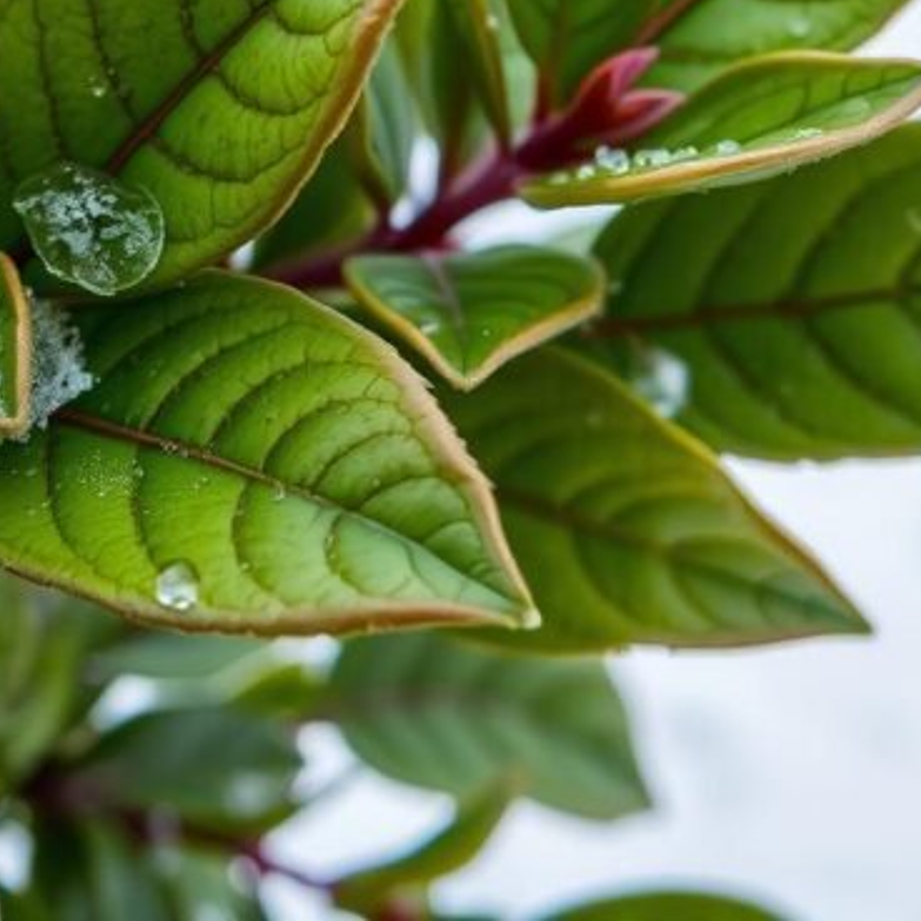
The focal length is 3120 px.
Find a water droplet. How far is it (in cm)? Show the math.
Position in the image: (91, 226)
Opposite edges: (18, 188), (153, 264)
Size in pixels = √((153 - 18)² + (264 - 188)²) = 155 px
Real size ≈ 1.1 cm
Distance from the camera = focal length × real size / size in pixels = 3120 × 1.1 / 155 = 22.1 cm
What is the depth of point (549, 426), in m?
0.247
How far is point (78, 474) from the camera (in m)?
0.215
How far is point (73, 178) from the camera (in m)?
0.223
